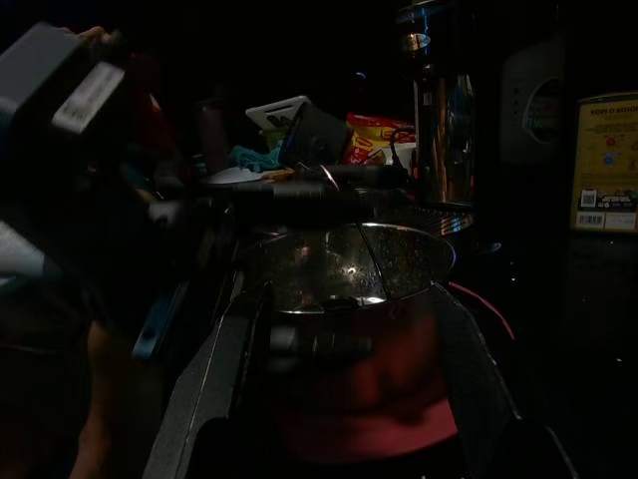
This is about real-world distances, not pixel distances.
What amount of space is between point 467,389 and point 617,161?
1.432 ft

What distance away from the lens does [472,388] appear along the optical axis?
0.079 metres

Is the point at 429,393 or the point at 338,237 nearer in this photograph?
the point at 429,393

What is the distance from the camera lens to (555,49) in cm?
39.6

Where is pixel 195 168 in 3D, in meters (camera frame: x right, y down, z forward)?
(-0.331, -0.170, 1.100)

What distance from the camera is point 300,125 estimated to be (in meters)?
0.776

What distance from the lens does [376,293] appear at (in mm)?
298

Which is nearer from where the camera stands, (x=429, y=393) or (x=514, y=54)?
(x=429, y=393)

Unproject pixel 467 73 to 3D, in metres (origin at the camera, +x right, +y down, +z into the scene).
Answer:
(0.145, -0.152, 0.391)

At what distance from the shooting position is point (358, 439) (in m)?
0.192

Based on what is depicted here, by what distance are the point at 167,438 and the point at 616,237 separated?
0.494 m

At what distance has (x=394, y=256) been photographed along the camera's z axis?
28.7 centimetres

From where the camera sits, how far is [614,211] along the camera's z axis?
0.418 metres

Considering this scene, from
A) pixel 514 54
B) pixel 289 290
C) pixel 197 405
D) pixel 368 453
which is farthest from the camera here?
pixel 514 54

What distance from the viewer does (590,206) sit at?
0.429m

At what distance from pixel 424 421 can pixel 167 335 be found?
128 millimetres

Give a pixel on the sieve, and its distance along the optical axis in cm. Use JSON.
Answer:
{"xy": [349, 263], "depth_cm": 30.3}
